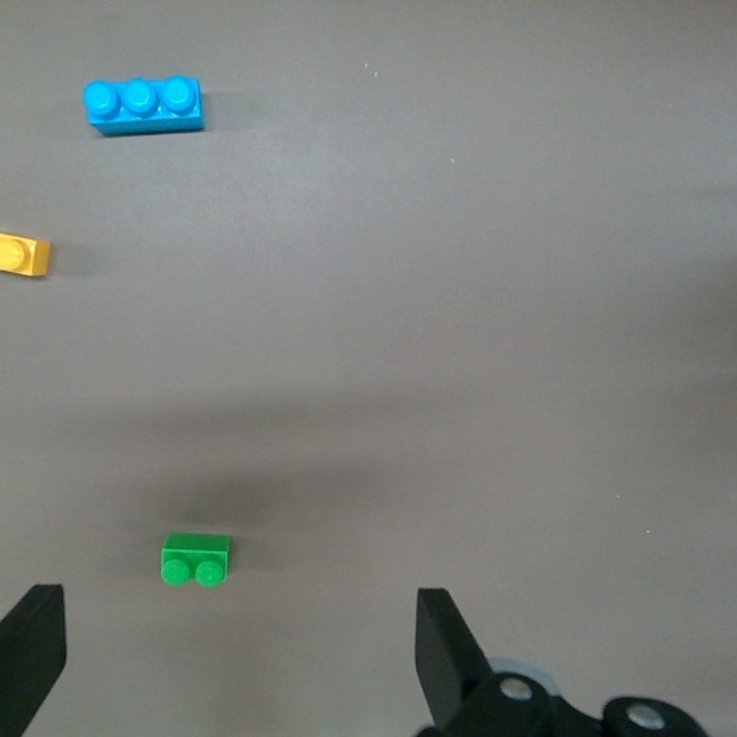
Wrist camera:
To crop away whatever lies beyond the green two-stud brick near column 189, row 556, on the side opposite the yellow block near column 5, row 252, which edge of the image would you trim, left or right?
right
If this photo were rotated a quarter turn clockwise, which part would the green two-stud brick near column 189, row 556 end up in, top or bottom?
top
To line up the gripper with the yellow block near column 5, row 252, which way, left or right, should the gripper be moved in the camera's view?
left
With y measured downward from the top of the image, whose center has the lower y number, the yellow block near column 5, row 252 or the green two-stud brick near column 189, row 556?
the yellow block
